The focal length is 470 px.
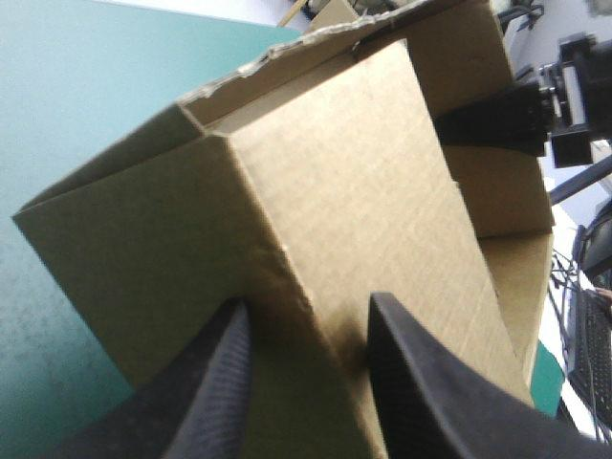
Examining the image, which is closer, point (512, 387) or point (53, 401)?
point (512, 387)

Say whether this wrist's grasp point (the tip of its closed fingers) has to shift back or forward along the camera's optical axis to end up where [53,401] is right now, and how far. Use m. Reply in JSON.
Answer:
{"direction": "forward", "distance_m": 0.179}

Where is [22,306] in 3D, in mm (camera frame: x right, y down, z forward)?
(-187, 67, 320)

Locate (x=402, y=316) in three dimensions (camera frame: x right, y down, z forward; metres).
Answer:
(0.021, 0.024, 0.101)

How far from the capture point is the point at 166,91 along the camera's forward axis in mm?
543

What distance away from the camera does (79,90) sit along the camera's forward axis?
1.516 feet

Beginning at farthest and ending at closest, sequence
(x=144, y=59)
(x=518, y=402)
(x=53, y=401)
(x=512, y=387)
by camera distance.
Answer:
(x=144, y=59) → (x=53, y=401) → (x=512, y=387) → (x=518, y=402)

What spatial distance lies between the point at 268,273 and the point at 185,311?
0.035 metres

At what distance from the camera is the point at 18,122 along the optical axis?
0.399 metres

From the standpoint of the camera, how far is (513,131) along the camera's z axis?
35.7 cm

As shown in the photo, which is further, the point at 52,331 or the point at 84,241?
the point at 52,331

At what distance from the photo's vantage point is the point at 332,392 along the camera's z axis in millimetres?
113

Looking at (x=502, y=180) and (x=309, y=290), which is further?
(x=502, y=180)

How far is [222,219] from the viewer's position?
10.3 centimetres

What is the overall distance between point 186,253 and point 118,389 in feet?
0.854

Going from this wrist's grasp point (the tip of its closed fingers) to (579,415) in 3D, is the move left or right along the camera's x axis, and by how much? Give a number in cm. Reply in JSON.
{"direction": "right", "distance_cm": 43.0}

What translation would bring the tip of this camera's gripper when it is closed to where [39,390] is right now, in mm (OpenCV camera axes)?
(-165, 84, 178)

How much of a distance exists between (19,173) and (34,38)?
17.2 cm

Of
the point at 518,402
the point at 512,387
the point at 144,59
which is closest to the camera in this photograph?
the point at 518,402

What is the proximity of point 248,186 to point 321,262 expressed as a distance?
0.092ft

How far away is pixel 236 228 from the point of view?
102 millimetres

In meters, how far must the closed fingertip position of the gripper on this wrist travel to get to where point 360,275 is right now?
0.019

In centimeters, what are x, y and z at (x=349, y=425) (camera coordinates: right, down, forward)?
(1.1, 5.3, 11.5)

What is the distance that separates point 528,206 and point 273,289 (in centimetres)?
35.1

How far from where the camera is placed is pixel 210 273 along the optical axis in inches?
4.47

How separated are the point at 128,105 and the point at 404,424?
47.3 cm

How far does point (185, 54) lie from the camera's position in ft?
1.998
